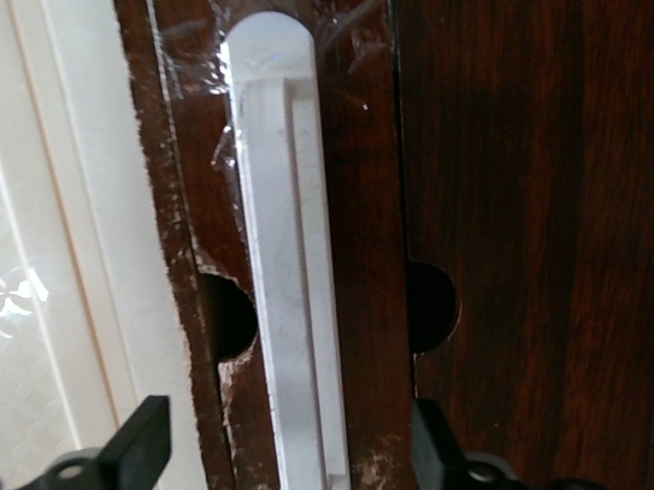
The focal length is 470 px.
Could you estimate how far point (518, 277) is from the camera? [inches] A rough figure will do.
Point (518, 277) lies at roughly 7 inches from the camera.
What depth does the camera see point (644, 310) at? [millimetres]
Point (644, 310) is at a depth of 185 millimetres.
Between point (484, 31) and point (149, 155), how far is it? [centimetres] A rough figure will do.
The actual distance between point (149, 155) and point (484, 31) is close to 12 centimetres.
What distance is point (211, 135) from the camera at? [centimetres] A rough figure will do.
Relative to the camera, point (211, 135) sits at a depth of 16 centimetres.
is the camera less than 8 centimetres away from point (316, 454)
no
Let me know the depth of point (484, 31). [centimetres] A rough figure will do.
The range from the camera to point (484, 31) is 15 centimetres.
